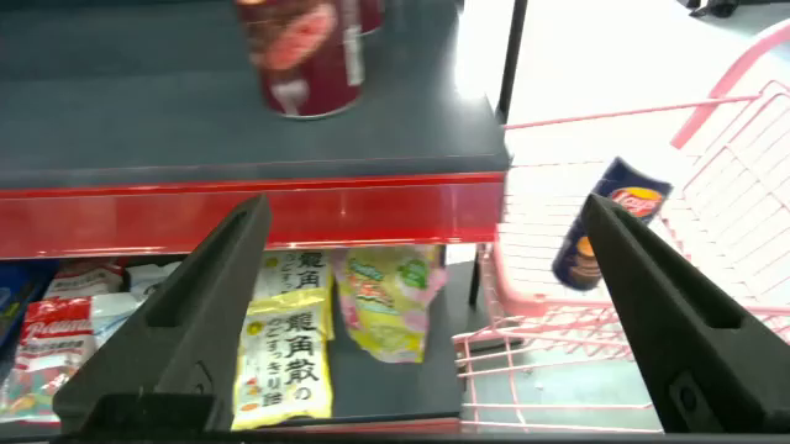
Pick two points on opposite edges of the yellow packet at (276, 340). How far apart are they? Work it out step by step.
Actual span: about 16.8 cm
Opposite edges: (274, 297), (282, 421)
Span in pixels = sqrt((282 - 274)^2 + (421 - 297)^2) = 124 px
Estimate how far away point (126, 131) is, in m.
0.233
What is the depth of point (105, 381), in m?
0.065
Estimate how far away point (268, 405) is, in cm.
48.5
